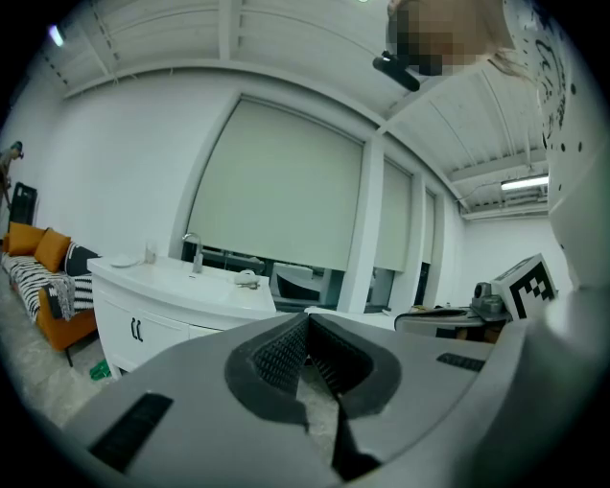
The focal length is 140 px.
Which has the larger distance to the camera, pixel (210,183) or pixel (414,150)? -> pixel (414,150)
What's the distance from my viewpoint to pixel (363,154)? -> approximately 60.4 in
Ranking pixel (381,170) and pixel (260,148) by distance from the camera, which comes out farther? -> pixel (381,170)
